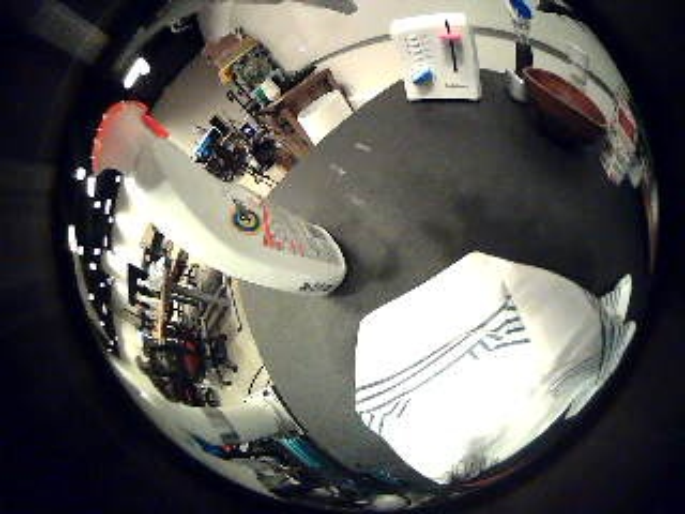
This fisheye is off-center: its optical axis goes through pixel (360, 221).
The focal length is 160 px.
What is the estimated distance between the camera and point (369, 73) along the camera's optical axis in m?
0.70

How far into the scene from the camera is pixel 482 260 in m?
0.12

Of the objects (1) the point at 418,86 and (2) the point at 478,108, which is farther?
(1) the point at 418,86

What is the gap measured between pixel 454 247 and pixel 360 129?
305 mm

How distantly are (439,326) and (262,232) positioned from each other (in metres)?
0.16

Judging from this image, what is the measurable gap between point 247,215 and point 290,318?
0.559 ft

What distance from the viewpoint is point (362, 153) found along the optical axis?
0.28 m

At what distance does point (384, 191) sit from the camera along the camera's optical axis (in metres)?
0.23

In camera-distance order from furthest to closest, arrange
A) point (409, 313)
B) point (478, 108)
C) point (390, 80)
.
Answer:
1. point (390, 80)
2. point (478, 108)
3. point (409, 313)

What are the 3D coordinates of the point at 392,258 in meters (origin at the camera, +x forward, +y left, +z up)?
(0.178, -0.032, -0.047)

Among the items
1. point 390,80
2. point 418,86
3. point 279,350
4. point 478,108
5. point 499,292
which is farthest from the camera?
point 390,80

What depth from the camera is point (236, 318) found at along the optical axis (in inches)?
45.57

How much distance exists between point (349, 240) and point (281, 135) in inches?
46.37

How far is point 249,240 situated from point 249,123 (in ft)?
16.71

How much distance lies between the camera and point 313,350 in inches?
6.12

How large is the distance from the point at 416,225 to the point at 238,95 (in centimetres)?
433.3

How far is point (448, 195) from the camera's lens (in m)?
0.18

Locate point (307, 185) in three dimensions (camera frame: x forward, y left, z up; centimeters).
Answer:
(30.5, 11.4, 6.3)

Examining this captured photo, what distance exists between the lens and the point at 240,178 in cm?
274.4

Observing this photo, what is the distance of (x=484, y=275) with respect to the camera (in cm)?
11.5

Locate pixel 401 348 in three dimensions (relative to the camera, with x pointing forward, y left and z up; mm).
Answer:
(117, -33, -118)

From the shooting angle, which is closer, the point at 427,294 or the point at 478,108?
the point at 427,294

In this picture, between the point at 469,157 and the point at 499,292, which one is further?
the point at 469,157
